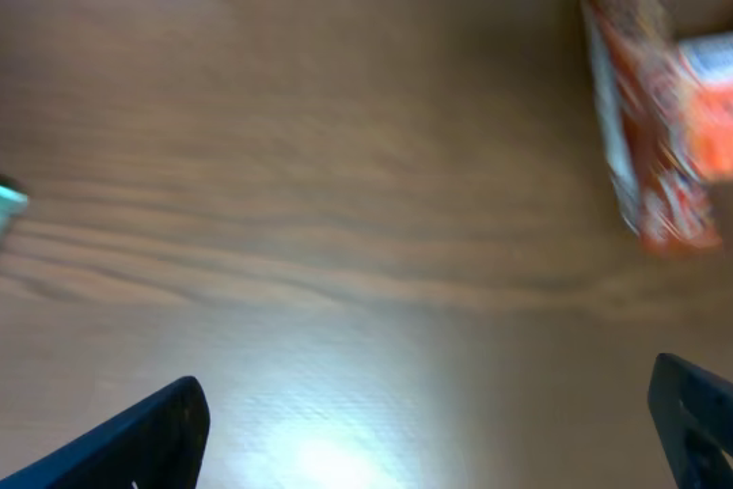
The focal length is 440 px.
How far left or right of the fingertips is the teal packet @ (x=6, y=198)?
24.6 cm to the left.
How far is the teal packet @ (x=6, y=198) in front of your fingers, counting only the gripper's forward direction?
17.5 cm.
